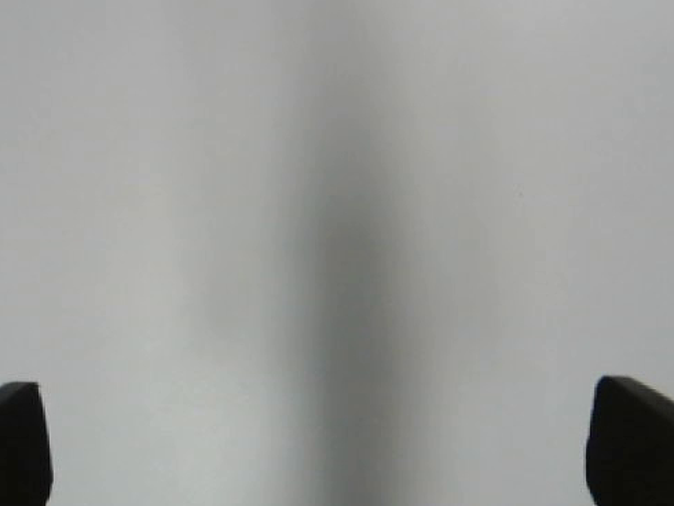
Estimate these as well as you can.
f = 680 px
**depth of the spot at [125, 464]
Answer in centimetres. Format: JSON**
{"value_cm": 36.0}

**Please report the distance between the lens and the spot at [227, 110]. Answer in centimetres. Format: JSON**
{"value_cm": 35.9}

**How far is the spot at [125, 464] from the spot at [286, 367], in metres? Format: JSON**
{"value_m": 0.099}

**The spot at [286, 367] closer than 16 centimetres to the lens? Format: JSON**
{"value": false}

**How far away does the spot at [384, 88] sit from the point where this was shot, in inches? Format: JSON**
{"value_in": 14.4}

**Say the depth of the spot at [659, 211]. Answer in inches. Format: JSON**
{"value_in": 14.9}

